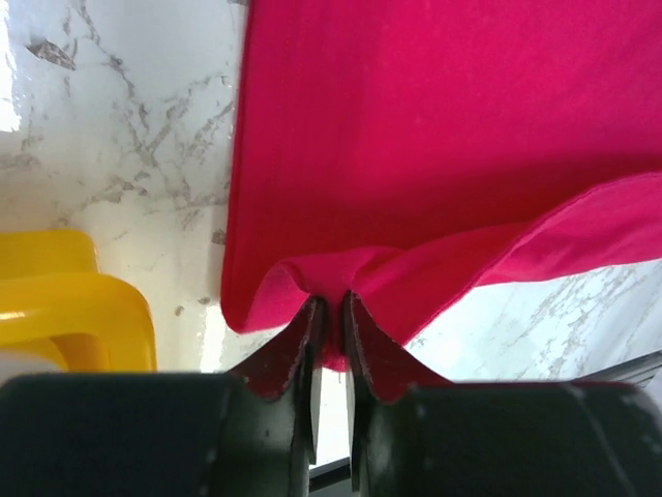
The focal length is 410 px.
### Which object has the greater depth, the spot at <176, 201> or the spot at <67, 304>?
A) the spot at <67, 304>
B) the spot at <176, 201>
B

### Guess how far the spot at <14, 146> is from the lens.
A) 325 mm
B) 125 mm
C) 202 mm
B

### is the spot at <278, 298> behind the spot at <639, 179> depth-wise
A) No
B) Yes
A

